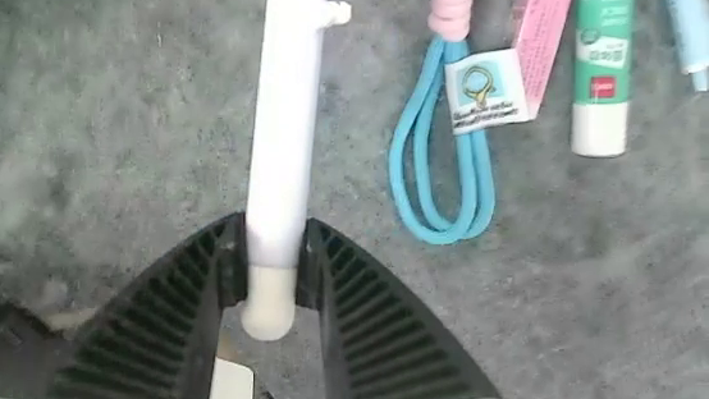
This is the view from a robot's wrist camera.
Edge to edge, how wide is the small tag located at (483,83), in mm? Answer: To fit around the small tag located at (483,83), the fingers should spread 29 mm.
Not the pixel distance, the real one: how far is the green-and-white glue stick located at (604,10) from the small tag located at (483,83), in mm? Answer: The Euclidean distance from the green-and-white glue stick located at (604,10) to the small tag located at (483,83) measures 52 mm.
